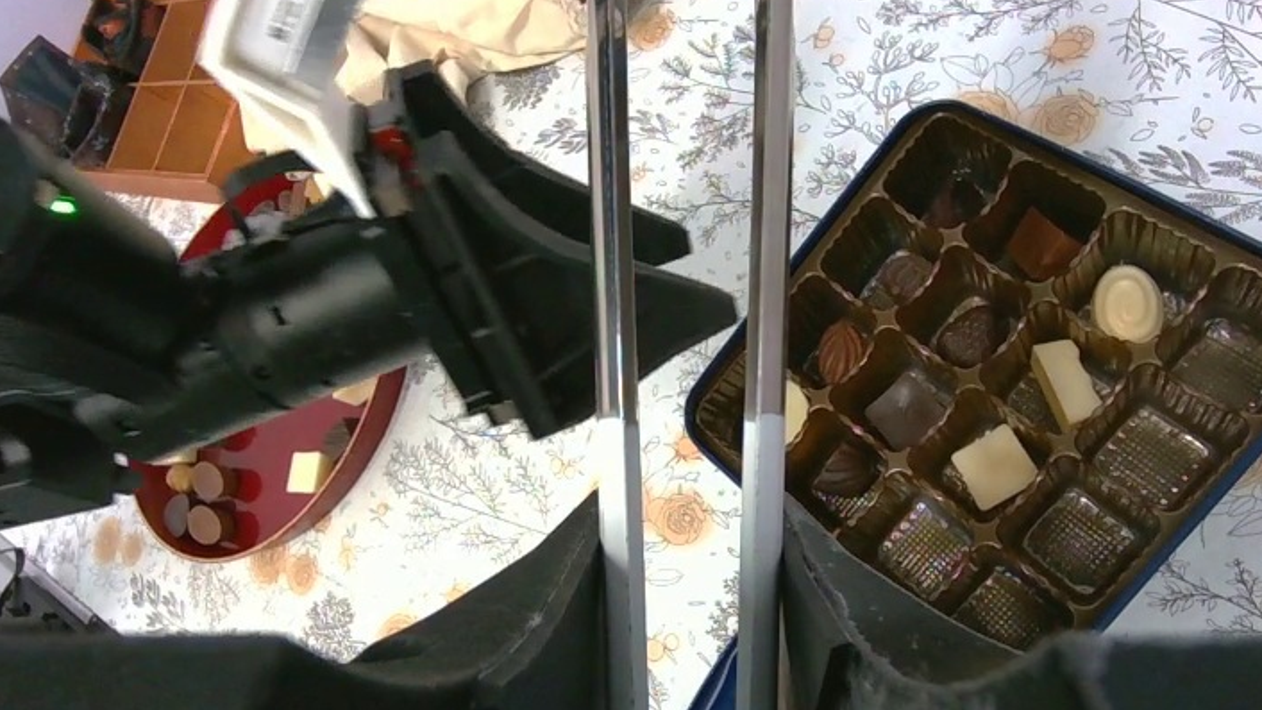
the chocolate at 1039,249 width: 1.0 inches.
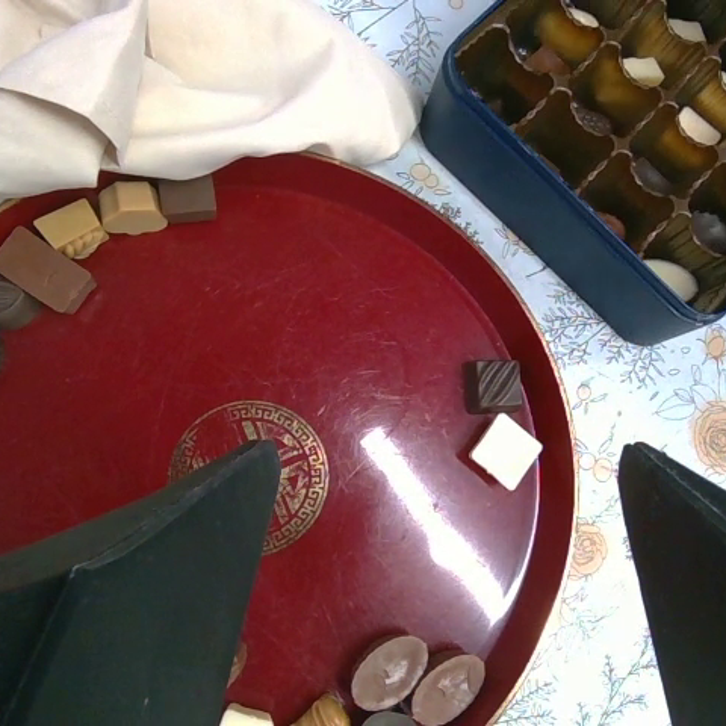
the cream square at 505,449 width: 1.1 inches.
